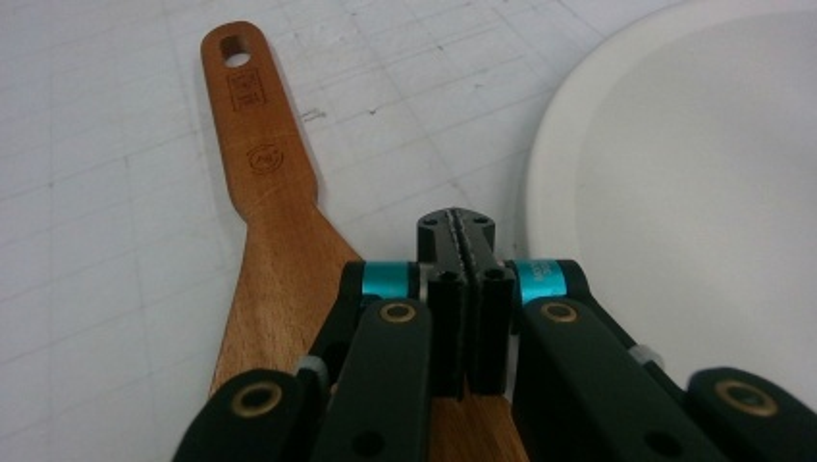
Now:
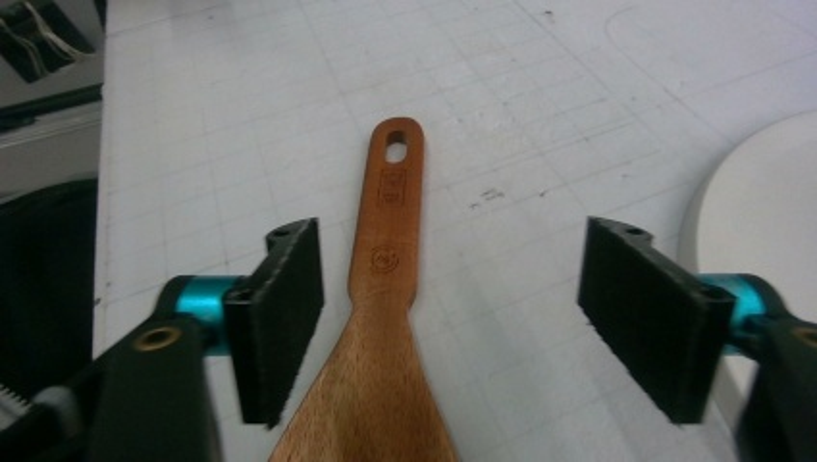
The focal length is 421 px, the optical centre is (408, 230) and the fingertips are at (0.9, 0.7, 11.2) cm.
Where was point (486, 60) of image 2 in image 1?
out of view
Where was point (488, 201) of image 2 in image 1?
[307, 122]
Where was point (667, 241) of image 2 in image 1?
[513, 157]
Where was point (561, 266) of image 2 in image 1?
[394, 186]
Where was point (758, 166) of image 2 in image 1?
[623, 61]
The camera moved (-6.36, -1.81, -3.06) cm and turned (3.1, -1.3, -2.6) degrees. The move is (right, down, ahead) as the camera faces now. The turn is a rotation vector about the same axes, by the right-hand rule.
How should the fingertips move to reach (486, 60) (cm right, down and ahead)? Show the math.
Match in image 1: out of view, so can't triangulate
Depth: about 23.0 cm
Right of the camera = (x - centre x) * depth / focal length = (486 - 408) * 23.0 / 421 = 4.3 cm
Down from the camera = (y - centre y) * depth / focal length = (60 - 230) * 23.0 / 421 = -9.3 cm
From the fingertips = (right, down, depth) - fingertips = (4.3, -9.3, 23.0) - (0.9, 0.7, 11.2) = (3.4, -10.0, 11.8) cm
Between the fingers? no
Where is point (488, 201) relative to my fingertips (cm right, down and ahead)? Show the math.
Match in image 1: (307, 122)
Lens distortion: small
With the camera's turn undone = (307, 122) rotated by (-3.1, 1.3, 2.6) degrees = (323, 142)
Disparity in x = 323 - 488 = -165 px
Pixels from centre = 323 - 408 = -85 px
Depth = (focal length * move right - pixels from centre * move ahead) / disparity = (421 * (-6.36) - (-85) * (-3.06)) / (-165) = (-2677.56 - 260.1) / (-165) = -2937.66 / (-165) = 17.8 cm
Right of the camera = (x - centre x) * depth / focal length = (488 - 408) * 17.8 / 421 = 3.4 cm
Down from the camera = (y - centre y) * depth / focal length = (201 - 230) * 17.8 / 421 = -1.2 cm
From the fingertips = (right, down, depth) - fingertips = (3.4, -1.2, 17.8) - (0.9, 0.7, 11.2) = (2.5, -1.9, 6.6) cm
Between the fingers? no
